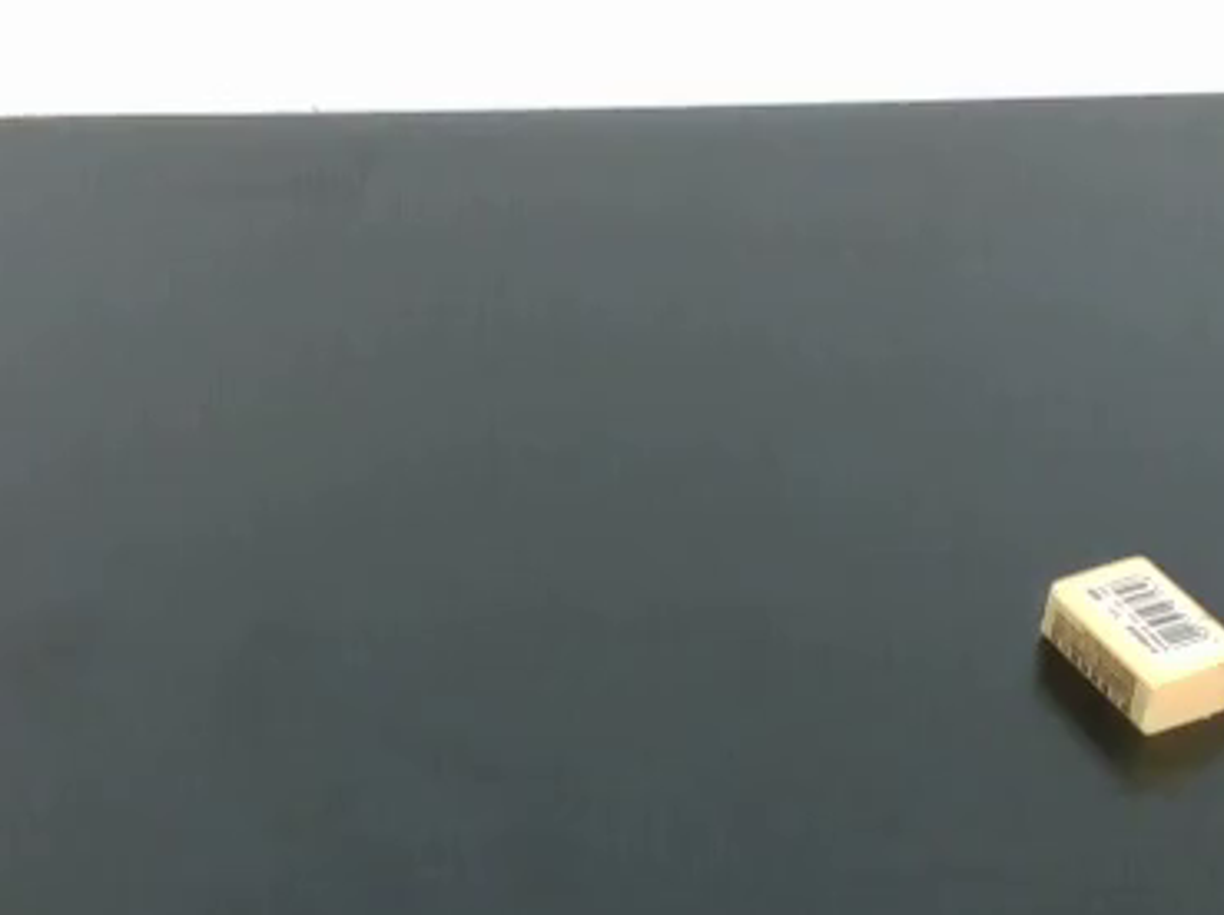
Input: The eraser — real length? In mm, please.
Output: about 38 mm
Input: Give the depth of the eraser relative to the camera. In mm, please.
Output: about 370 mm
